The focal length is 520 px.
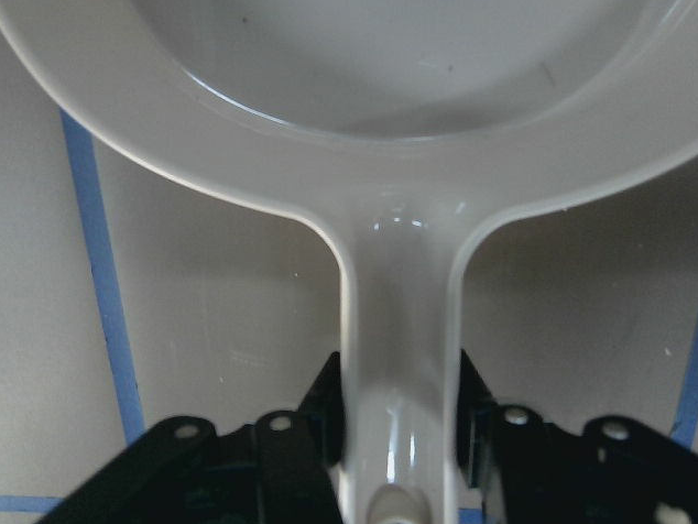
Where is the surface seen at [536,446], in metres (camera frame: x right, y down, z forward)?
(0.035, 0.035, 0.096)

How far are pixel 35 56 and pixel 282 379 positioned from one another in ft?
0.462

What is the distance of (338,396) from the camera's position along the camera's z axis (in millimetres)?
132

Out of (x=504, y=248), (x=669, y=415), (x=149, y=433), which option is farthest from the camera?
(x=669, y=415)

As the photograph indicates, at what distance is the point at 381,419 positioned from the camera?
0.137 meters

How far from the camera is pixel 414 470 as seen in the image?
0.439ft

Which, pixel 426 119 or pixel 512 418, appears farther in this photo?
pixel 426 119

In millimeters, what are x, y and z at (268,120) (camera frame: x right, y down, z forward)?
(-27, -48, 175)

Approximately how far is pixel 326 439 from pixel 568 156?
0.103 metres

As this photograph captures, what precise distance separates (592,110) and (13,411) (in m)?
0.258

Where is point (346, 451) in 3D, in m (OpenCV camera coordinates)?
(-0.001, 0.049, 0.134)

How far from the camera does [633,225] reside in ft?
0.615

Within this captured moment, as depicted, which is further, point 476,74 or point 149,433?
point 476,74

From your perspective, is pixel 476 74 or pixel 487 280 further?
pixel 487 280

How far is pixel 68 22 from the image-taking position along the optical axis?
14.5 centimetres

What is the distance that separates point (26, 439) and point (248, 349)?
11.3cm

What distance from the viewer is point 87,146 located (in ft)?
0.614

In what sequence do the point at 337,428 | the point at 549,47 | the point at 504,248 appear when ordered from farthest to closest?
the point at 504,248 → the point at 549,47 → the point at 337,428

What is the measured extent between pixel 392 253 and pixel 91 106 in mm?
90

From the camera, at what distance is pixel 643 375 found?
207 mm

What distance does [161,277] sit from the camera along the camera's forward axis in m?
0.202

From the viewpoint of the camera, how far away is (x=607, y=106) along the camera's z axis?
0.517ft

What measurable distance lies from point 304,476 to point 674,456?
68 millimetres
